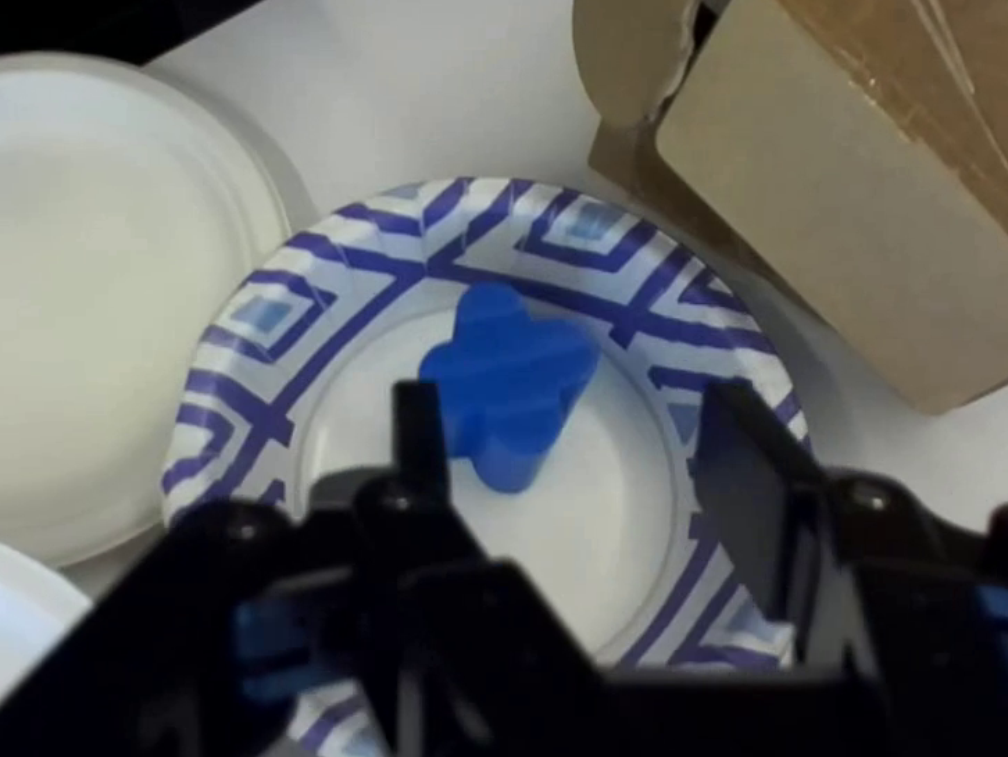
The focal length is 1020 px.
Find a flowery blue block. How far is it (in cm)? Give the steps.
Pixel: (508, 384)
Edges: (433, 347), (564, 422)
Apparent size = √((564 − 433)² + (422 − 347)²) = 151 px
Physical size ≈ 3.5 cm
Distance from the camera = focal length × physical size / apparent size = 1020 × 3.5 / 151 = 23.6 cm
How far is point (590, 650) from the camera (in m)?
0.258
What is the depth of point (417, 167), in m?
0.311
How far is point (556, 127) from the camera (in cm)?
31.7
